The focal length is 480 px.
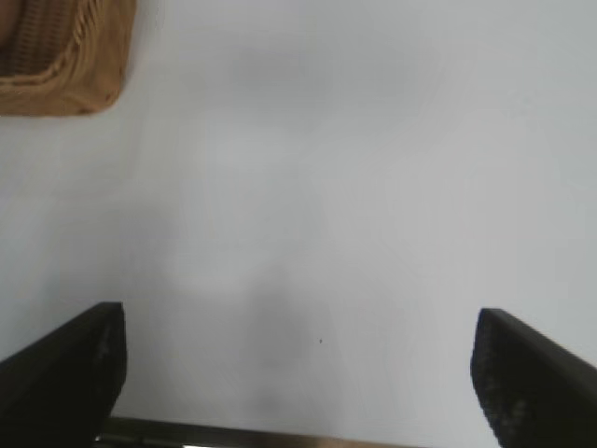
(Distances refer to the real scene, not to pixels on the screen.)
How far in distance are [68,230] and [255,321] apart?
0.14m

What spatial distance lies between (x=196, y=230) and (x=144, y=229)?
1.35 inches

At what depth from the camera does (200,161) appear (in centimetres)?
32.4

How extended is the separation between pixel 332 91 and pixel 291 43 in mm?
47

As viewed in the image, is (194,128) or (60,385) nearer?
(60,385)

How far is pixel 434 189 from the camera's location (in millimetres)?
315

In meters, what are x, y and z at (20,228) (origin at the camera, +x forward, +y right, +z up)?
(0.318, -0.185, -0.010)

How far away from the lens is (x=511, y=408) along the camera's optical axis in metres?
0.10

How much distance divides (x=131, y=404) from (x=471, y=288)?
0.22 m

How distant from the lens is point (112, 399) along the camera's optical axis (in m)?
0.11

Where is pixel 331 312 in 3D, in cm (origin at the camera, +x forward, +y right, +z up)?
(29.7, 1.9, -6.1)

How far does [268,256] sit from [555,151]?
0.664 feet

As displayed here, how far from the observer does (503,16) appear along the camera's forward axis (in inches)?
13.55

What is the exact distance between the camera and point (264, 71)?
337 mm

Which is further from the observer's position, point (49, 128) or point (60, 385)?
point (49, 128)

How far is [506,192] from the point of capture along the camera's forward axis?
31.4cm

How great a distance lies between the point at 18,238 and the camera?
316 mm

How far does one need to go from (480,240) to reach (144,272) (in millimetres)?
216

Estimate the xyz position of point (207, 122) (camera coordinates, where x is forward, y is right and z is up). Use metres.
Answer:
(0.330, -0.065, 0.063)

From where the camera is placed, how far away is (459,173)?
0.32m

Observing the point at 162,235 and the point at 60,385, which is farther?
the point at 162,235
